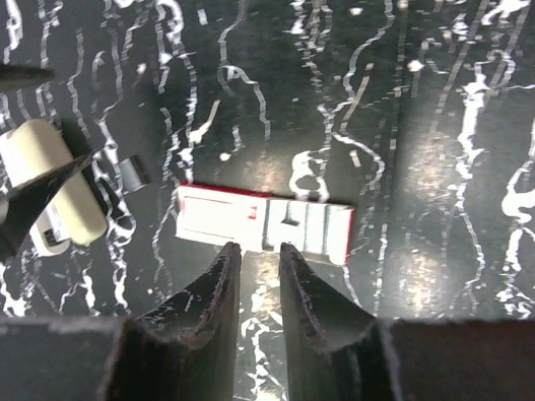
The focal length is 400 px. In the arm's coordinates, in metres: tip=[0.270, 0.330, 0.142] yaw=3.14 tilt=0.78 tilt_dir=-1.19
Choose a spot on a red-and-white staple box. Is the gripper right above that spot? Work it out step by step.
Red-and-white staple box: at (264, 223)
Where the gripper would land: (328, 204)
Offset right in the picture: about -0.043 m
Offset up in the picture: about -0.015 m
Picture right, in the arm's axes = (cos(yaw), sin(yaw)) = (cos(3.14), sin(3.14)) = (-1.000, 0.002)
Picture up, in the arm's axes = (-sin(yaw), cos(yaw)) = (-0.002, -1.000)
Move = offset right * picture right + offset up * picture up = -0.043 * (-1.000, 0.002) + (-0.015) * (-0.002, -1.000) = (0.043, 0.015) m
Goal = tip + move = (0.270, 0.330) + (0.043, 0.015) = (0.313, 0.345) m
Length of the move = sqrt(0.043^2 + 0.015^2) = 0.046 m
Lined up (within 0.02 m)? 0.046 >= 0.02, so no
